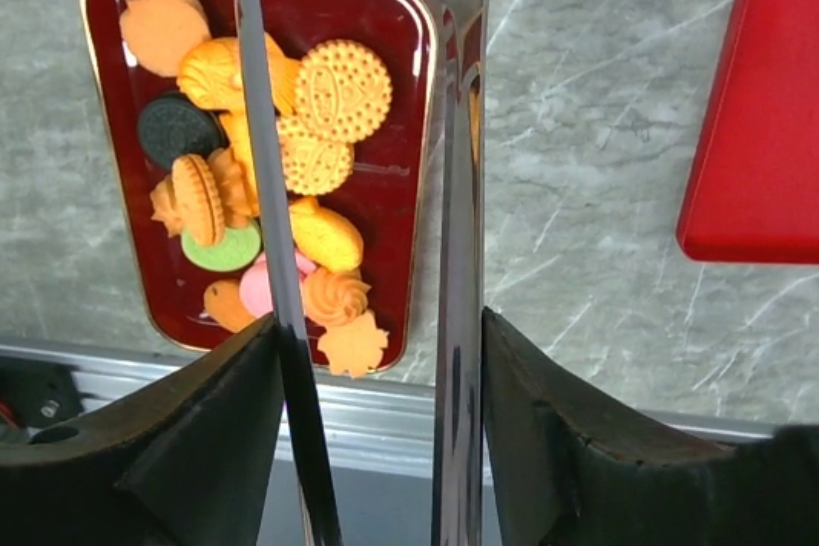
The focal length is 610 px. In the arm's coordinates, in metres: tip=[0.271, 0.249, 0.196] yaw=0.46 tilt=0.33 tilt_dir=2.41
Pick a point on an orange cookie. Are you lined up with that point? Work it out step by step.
Orange cookie: at (345, 83)
Going straight down, the gripper lands at: (439, 96)
Offset right in the picture ≈ -0.043 m
Offset up in the picture ≈ 0.008 m
Picture right, in the arm's axes = (cos(yaw), sin(yaw)) = (cos(0.46), sin(0.46)) = (0.896, 0.444)
Picture up, in the arm's axes = (-sin(yaw), cos(yaw)) = (-0.444, 0.896)
Move = offset right × picture right + offset up × picture up = -0.043 × (0.896, 0.444) + 0.008 × (-0.444, 0.896) = (-0.042, -0.012) m
Goal = tip + move = (0.271, 0.249) + (-0.042, -0.012) = (0.229, 0.237) m
Distance to move = √((-0.042)² + (-0.012)²) = 0.044 m
Lined up (within 0.02 m)? 0.044 ≥ 0.02, so no
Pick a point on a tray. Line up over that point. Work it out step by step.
Tray: at (310, 3)
Going straight down, the gripper lands at: (439, 96)
Offset right in the picture ≈ -0.061 m
Offset up in the picture ≈ 0.041 m
Picture right, in the arm's axes = (cos(yaw), sin(yaw)) = (cos(0.46), sin(0.46)) = (0.896, 0.444)
Picture up, in the arm's axes = (-sin(yaw), cos(yaw)) = (-0.444, 0.896)
Move = offset right × picture right + offset up × picture up = -0.061 × (0.896, 0.444) + 0.041 × (-0.444, 0.896) = (-0.073, 0.010) m
Goal = tip + move = (0.271, 0.249) + (-0.073, 0.010) = (0.198, 0.259) m
Distance to move = √((-0.073)² + 0.010²) = 0.074 m
Lined up before the move (within 0.02 m)? 0.074 ≥ 0.02, so no
